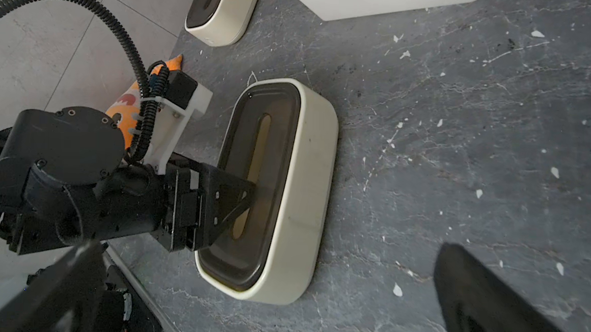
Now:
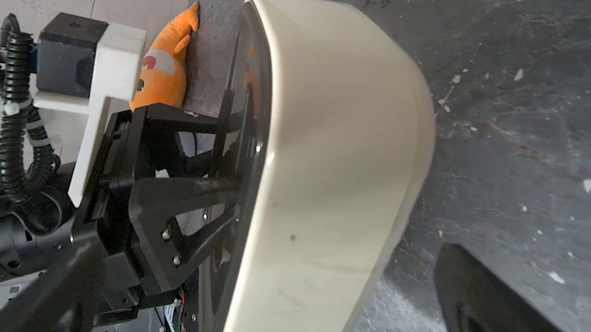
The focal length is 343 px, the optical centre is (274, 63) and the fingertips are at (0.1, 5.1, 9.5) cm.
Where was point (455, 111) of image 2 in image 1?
[398, 147]
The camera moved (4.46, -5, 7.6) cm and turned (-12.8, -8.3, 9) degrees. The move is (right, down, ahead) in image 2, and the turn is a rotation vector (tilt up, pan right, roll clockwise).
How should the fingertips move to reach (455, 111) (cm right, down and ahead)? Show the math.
Match in image 1: (398, 147)
Lens distortion: small, but non-square pixels can throw off triangulation
Depth by eye ≈ 23.3 cm
Right of the camera ≈ 12.4 cm
Down from the camera ≈ 3.1 cm
Offset = (right, down, depth) − fingertips = (12.4, 3.1, 23.3) − (0.1, 5.1, 9.5) = (12.3, -2.0, 13.8) cm
Would closing now pinch that exact spot? no
